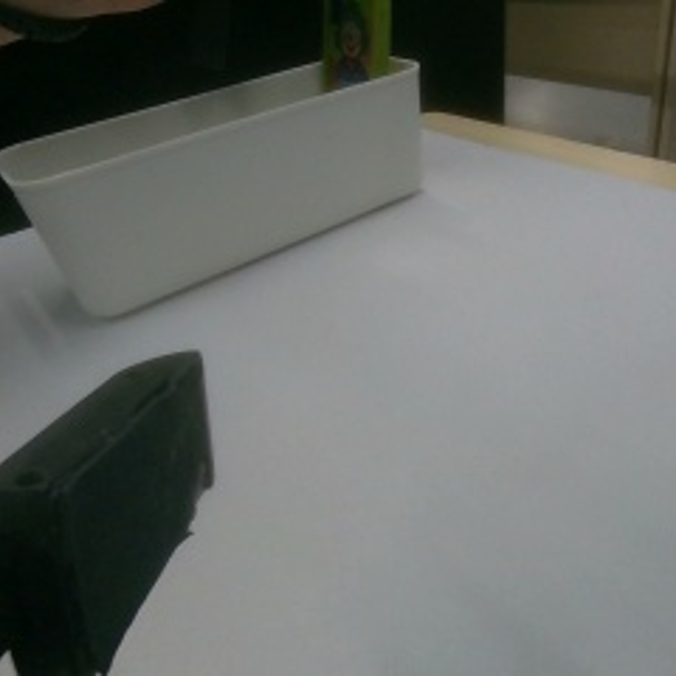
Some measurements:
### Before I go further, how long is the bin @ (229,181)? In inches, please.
10.1 inches

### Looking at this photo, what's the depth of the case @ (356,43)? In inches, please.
17.6 inches

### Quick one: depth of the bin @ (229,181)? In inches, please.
14.9 inches

